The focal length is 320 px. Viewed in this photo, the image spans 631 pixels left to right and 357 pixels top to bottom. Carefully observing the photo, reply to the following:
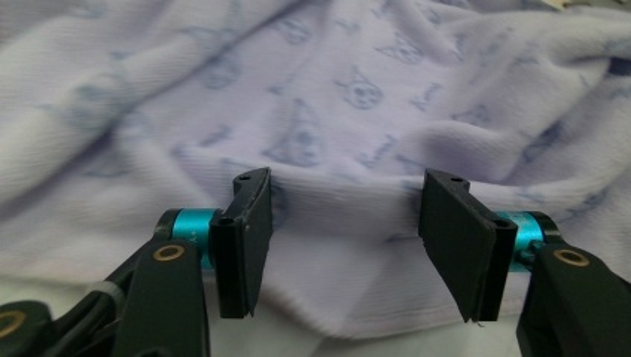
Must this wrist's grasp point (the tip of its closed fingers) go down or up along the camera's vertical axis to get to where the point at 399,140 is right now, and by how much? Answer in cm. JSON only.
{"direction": "up", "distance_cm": 2.6}

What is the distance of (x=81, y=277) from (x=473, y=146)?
0.497 ft

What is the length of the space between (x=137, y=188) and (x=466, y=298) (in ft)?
0.34

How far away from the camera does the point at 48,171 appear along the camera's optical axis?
100mm

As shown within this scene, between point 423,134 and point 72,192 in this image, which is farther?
point 423,134

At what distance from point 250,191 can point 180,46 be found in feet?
0.31

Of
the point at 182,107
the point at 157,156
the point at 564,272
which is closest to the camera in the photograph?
the point at 564,272

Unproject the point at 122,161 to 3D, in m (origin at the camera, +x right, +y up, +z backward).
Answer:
(-0.068, 0.006, -0.113)

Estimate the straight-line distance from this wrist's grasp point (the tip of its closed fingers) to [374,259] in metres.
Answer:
0.03

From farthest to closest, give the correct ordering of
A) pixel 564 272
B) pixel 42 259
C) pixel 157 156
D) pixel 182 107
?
pixel 182 107
pixel 157 156
pixel 42 259
pixel 564 272

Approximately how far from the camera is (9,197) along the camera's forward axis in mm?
93

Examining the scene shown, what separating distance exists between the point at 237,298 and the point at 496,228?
0.06 meters

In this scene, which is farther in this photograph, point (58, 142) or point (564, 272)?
point (58, 142)

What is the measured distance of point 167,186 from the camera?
0.11m

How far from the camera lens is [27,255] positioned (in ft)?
0.30

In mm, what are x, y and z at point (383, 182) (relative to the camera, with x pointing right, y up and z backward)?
(23, -1, -112)

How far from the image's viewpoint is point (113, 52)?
136mm

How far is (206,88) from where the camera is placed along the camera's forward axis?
149 mm

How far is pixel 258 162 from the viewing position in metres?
0.12

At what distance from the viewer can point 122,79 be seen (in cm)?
12.2

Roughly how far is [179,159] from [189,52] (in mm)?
58

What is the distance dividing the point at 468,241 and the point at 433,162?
0.251 ft

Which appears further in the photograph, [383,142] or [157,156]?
[383,142]

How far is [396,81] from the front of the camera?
0.18 m

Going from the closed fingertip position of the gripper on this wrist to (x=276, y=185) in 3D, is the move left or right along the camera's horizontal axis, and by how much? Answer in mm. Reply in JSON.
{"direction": "left", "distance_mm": 23}

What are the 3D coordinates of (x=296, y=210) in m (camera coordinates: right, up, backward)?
(-0.007, -0.011, -0.115)

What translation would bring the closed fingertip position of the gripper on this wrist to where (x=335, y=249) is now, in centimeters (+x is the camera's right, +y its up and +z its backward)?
(-0.2, -1.9, -0.5)
